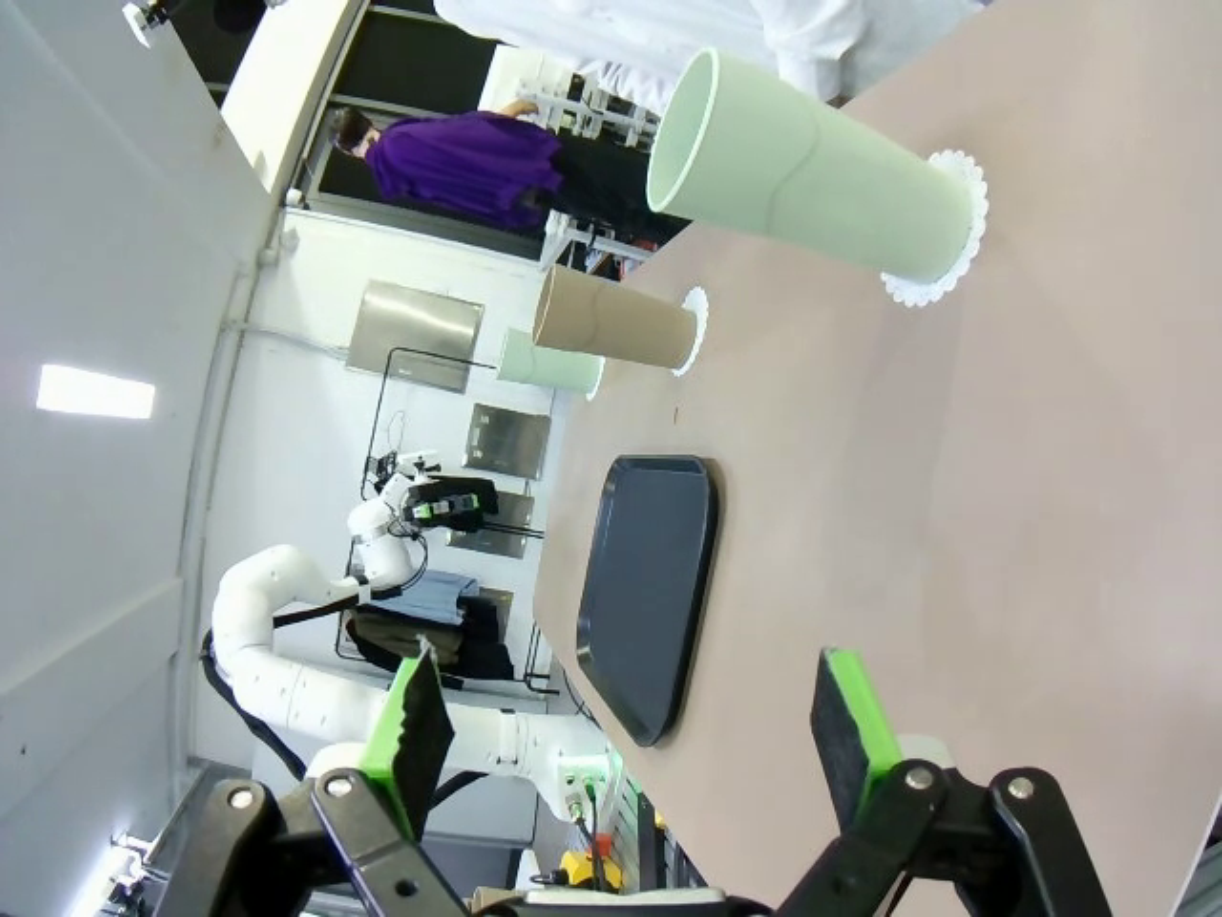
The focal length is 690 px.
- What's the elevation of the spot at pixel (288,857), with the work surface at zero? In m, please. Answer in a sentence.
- Measured up from the work surface, the spot at pixel (288,857) is at 0.254 metres.
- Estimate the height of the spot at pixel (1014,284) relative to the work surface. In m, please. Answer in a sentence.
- The spot at pixel (1014,284) is 0.000 metres above the work surface.
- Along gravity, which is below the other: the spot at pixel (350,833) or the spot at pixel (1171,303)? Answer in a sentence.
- The one that's lower is the spot at pixel (1171,303).
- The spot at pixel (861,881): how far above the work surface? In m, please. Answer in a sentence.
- The spot at pixel (861,881) is 0.183 metres above the work surface.
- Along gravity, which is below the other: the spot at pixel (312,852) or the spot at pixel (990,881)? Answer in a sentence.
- The one that's lower is the spot at pixel (990,881).
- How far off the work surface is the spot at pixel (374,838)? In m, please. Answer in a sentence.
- Relative to the work surface, the height of the spot at pixel (374,838) is 0.240 metres.
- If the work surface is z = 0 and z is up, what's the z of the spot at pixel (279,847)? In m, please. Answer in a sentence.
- The spot at pixel (279,847) is 0.255 metres above the work surface.
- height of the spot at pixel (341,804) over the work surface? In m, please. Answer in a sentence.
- The spot at pixel (341,804) is 0.245 metres above the work surface.
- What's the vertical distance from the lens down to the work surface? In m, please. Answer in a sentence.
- The camera is 0.241 metres above the work surface.
